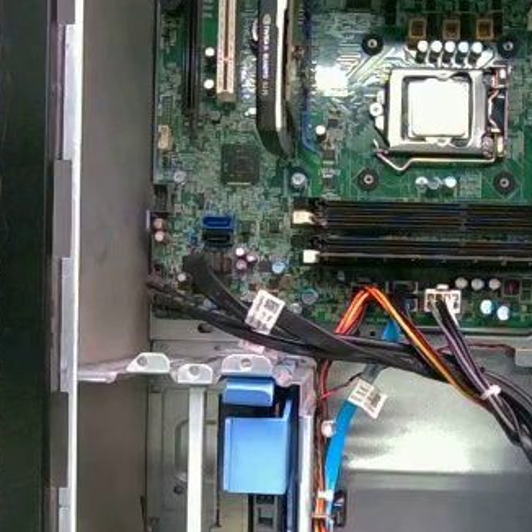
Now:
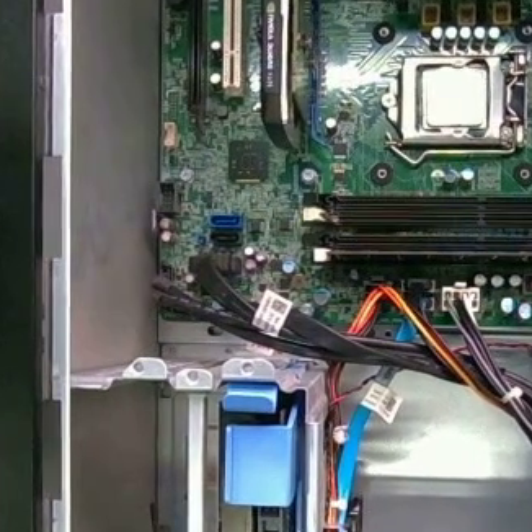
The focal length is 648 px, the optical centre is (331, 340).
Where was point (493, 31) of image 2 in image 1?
[476, 46]
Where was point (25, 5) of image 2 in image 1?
[40, 16]
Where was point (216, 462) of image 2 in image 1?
[214, 453]
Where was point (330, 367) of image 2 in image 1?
[318, 365]
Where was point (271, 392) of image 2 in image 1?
[268, 386]
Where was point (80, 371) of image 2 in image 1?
[85, 365]
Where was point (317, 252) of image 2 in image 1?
[306, 253]
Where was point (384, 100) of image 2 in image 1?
[371, 109]
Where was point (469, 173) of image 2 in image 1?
[451, 181]
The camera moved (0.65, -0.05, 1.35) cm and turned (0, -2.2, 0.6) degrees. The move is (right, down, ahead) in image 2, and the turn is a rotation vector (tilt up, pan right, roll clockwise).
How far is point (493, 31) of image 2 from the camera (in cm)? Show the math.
In image 1: (476, 46)
Lens distortion: small
Without the rotation = (476, 46) rotated by (0, 2.2, -0.6) degrees = (499, 42)
Parallax in y = 42 - 31 = 11 px
Pixels from centre = 42 - 340 = -298 px
Depth = (focal length * move down - pixels from centre * move ahead) / parallax = (648 * (-0.05) - (-298) * 1.35) / 11 = (-32.4 - (-402.3)) / 11 = 369.9 / 11 = 33.6 cm
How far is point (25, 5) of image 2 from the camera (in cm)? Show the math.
In image 1: (40, 16)
Lens distortion: small
Without the rotation = (40, 16) rotated by (0, 2.2, -0.6) degrees = (66, 24)
Parallax in x = 66 - 25 = 41 px
Pixels from centre = 66 - 331 = -265 px
Depth = (focal length * move right - pixels from centre * move ahead) / parallax = (648 * 0.65 - (-265) * 1.35) / 41 = (421.2 - (-357.75)) / 41 = 778.95 / 41 = 19.0 cm
